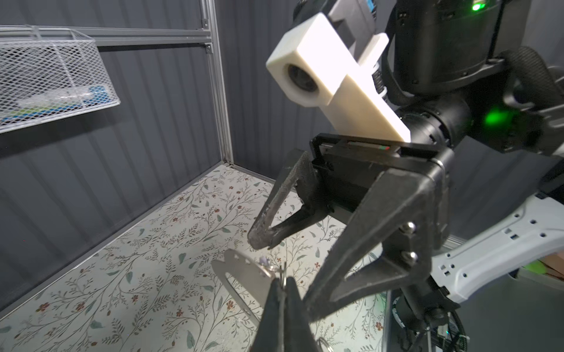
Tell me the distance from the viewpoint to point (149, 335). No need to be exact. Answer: Approximately 40 centimetres.
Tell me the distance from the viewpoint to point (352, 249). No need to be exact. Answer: Approximately 10 centimetres.
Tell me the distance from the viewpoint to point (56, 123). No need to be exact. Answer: Approximately 43 centimetres.
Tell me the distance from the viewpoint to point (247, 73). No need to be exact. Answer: Approximately 70 centimetres.
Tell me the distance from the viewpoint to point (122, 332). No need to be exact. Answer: Approximately 40 centimetres.
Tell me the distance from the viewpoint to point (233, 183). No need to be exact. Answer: Approximately 78 centimetres.
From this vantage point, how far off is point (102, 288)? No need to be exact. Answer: I'd say 46 centimetres.
